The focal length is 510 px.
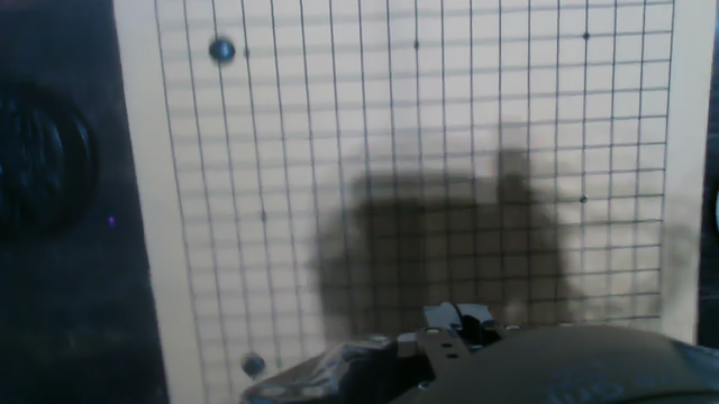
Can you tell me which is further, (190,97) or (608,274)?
(608,274)

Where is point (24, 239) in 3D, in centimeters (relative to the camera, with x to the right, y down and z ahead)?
(-27.5, 2.8, 40.9)

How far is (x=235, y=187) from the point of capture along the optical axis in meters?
0.444

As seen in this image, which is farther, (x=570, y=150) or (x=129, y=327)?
(x=129, y=327)

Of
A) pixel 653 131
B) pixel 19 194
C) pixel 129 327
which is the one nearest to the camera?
pixel 19 194

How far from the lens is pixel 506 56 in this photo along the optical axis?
1.387 ft

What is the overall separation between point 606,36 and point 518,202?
0.502 ft

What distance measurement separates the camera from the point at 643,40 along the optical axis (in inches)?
16.57

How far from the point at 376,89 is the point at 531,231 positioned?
7.32 inches

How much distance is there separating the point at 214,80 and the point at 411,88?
16.5cm

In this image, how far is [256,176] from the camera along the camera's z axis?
442mm

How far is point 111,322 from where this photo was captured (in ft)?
1.533

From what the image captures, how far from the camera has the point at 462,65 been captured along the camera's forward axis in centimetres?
42.4

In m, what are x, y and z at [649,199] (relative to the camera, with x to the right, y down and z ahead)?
(0.248, -0.005, 0.448)

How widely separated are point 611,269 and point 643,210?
5.9cm

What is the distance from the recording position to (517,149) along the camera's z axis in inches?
17.26

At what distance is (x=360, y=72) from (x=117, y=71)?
202 mm

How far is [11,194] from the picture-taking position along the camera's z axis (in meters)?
0.401

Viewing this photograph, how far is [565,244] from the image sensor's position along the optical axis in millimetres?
456

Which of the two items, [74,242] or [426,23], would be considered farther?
[74,242]

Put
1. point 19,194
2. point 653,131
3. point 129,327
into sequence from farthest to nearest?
1. point 129,327
2. point 653,131
3. point 19,194

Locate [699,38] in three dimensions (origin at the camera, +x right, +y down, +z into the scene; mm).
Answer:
(275, -138, 421)

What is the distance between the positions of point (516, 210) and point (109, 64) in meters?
0.367
